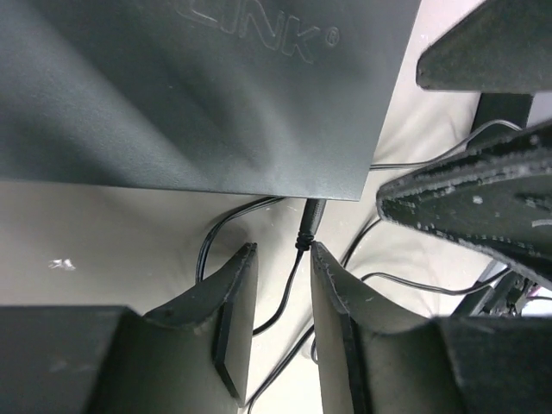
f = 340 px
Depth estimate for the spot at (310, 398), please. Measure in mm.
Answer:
Approx. 228 mm.
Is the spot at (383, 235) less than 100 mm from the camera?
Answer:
No.
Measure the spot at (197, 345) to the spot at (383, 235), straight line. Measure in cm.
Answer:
Approx. 17.5 cm.
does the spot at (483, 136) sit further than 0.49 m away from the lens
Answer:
No.
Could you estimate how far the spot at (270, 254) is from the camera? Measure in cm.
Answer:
Approx. 16.0 cm.
